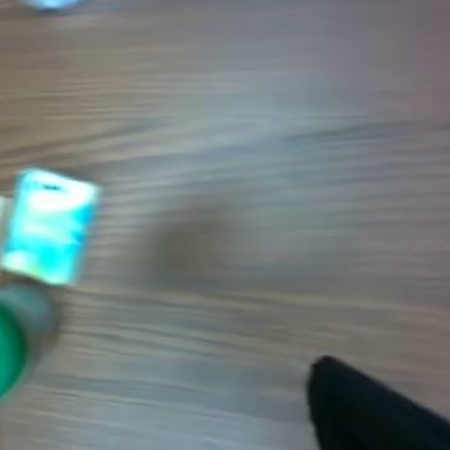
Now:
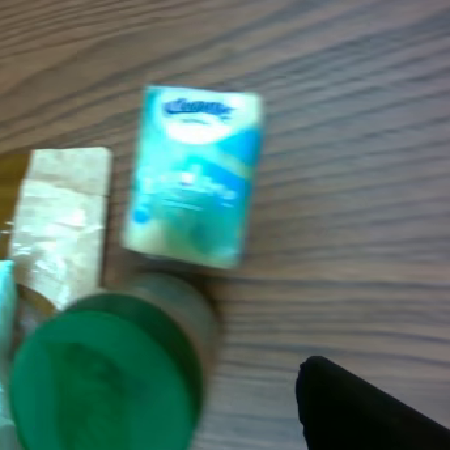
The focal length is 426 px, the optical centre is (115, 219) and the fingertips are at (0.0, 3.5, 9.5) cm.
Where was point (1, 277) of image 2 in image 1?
out of view
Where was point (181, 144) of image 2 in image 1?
[39, 208]
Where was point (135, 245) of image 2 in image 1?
[6, 265]
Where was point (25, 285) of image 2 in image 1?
out of view
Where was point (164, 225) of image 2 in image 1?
[24, 255]
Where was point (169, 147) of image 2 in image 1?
[31, 209]
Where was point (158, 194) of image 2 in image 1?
[23, 236]
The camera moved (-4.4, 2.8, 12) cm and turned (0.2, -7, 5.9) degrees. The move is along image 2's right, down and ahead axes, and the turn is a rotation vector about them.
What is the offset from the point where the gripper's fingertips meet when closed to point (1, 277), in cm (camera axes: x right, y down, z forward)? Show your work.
Match in image 1: out of view, so can't triangulate
Depth: about 18.0 cm
Right of the camera = (x - centre x) * depth / focal length = (1 - 115) * 18.0 / 426 = -4.8 cm
Down from the camera = (y - centre y) * depth / focal length = (277 - 219) * 18.0 / 426 = 2.5 cm
Offset = (right, down, depth) - fingertips = (-4.8, 2.5, 18.0) - (0.0, 3.5, 9.5) = (-4.8, -1.0, 8.5) cm
Between the fingers? no
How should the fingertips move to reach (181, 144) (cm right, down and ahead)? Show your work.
Match in image 1: (39, 208)
Lens distortion: small
Corrected for the turn = (39, 208) rotated by (-0.2, 7, -5.9) degrees = (91, 215)
Parallax in x = 91 - 181 = -90 px
Pixels from centre = 91 - 115 = -24 px
Depth = (focal length * move right - pixels from centre * move ahead) / parallax = (426 * (-4.4) - (-24) * 12) / (-90) = (-1874.4 - (-288)) / (-90) = -1586.4 / (-90) = 17.6 cm
Right of the camera = (x - centre x) * depth / focal length = (181 - 115) * 17.6 / 426 = 2.7 cm
Down from the camera = (y - centre y) * depth / focal length = (144 - 219) * 17.6 / 426 = -3.1 cm
Offset = (right, down, depth) - fingertips = (2.7, -3.1, 17.6) - (0.0, 3.5, 9.5) = (2.7, -6.6, 8.1) cm
Between the fingers? no
